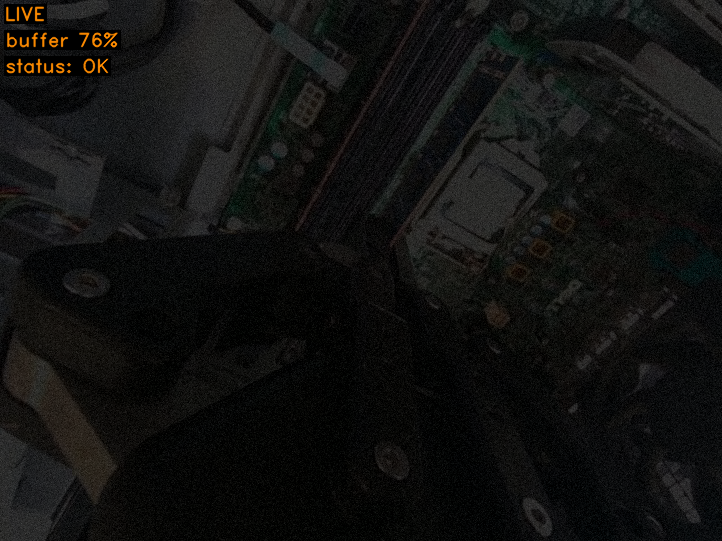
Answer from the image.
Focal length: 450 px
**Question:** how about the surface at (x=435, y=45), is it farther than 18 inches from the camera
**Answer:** no

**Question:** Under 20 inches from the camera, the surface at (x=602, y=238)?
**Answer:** yes

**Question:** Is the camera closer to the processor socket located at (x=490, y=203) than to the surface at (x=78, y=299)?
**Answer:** no

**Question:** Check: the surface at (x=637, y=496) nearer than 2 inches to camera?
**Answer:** no

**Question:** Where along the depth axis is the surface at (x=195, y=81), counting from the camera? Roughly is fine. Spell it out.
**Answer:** nine inches

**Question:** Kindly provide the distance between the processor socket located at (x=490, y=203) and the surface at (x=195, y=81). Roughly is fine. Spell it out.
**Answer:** seven inches

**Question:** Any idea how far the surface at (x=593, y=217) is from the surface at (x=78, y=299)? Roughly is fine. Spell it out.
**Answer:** ten inches

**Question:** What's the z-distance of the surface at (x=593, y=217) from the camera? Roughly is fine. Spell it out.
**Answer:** ten inches

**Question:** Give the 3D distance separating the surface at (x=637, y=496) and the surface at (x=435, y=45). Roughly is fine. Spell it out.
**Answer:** seven inches

